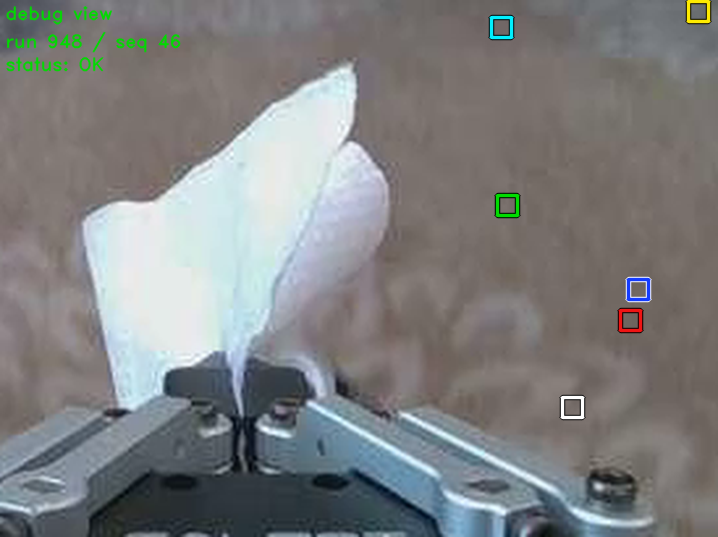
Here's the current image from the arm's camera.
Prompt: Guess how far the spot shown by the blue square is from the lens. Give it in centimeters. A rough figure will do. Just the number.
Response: 55

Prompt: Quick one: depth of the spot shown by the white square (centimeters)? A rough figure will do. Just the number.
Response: 47

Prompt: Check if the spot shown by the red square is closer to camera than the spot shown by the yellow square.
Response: Yes

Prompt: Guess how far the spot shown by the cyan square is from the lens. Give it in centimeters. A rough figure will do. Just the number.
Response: 84

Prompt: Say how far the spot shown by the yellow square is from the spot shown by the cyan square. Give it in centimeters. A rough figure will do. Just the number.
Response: 18

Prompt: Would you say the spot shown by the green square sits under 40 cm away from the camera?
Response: No

